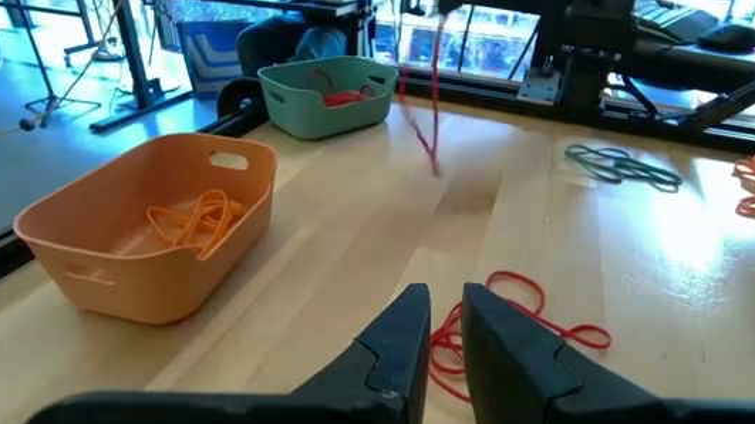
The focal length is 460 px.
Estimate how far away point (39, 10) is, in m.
3.100
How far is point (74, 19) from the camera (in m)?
3.326
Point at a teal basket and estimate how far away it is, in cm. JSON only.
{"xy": [347, 70], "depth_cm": 61.2}
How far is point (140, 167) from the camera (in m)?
0.331
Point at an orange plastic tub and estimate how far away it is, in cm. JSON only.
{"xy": [132, 278], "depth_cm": 23.8}
